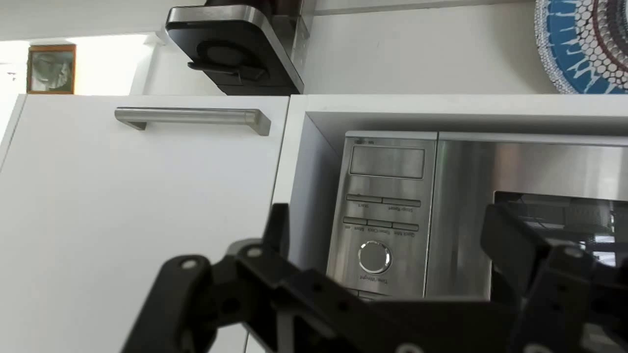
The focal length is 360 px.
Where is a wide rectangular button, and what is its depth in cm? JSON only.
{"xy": [402, 226], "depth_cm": 31.9}
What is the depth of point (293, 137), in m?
0.361
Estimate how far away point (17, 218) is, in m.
0.433
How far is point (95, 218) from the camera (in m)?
0.402
